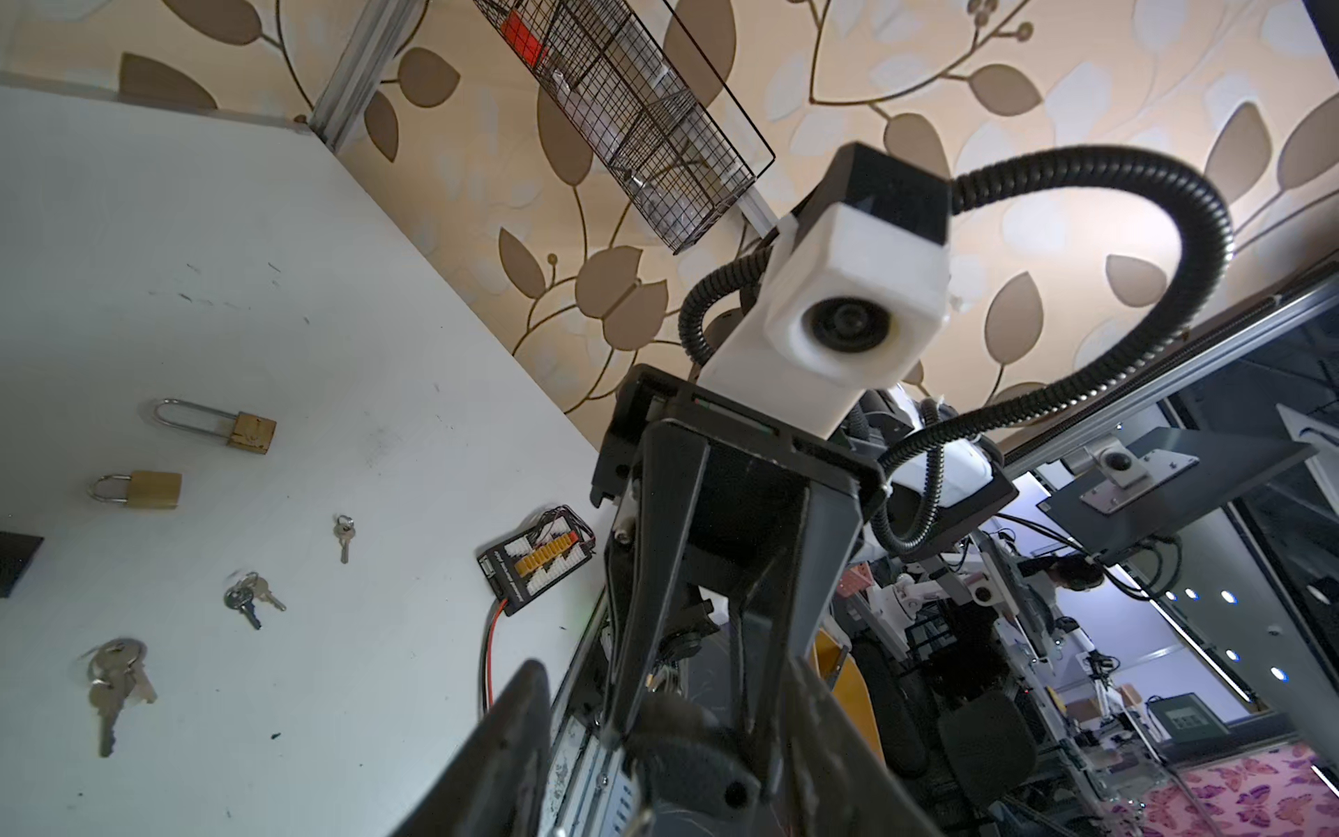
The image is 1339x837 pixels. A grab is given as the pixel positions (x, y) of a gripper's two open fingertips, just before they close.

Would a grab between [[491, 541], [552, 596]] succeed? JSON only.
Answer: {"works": true}

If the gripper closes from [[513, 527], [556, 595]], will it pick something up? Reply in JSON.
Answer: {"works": true}

